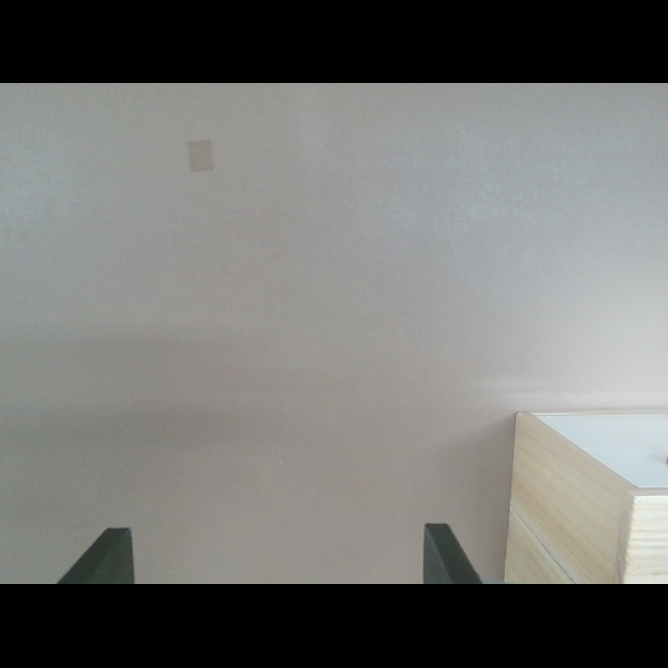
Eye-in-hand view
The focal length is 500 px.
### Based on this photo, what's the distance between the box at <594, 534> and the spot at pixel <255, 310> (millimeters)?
376 mm.

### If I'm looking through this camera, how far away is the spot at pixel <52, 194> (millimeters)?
498 mm.

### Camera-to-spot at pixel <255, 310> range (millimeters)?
529 mm.

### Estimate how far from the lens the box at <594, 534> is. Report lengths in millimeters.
413 mm.

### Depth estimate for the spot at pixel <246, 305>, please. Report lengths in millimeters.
528 mm.

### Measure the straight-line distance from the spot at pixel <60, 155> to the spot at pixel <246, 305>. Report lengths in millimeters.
242 mm.

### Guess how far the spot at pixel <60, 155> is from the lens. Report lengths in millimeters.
493 mm.

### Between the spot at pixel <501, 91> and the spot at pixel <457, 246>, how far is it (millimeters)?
158 mm.

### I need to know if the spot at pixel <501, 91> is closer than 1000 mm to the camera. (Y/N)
Y.

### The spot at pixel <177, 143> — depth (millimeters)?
498 mm.

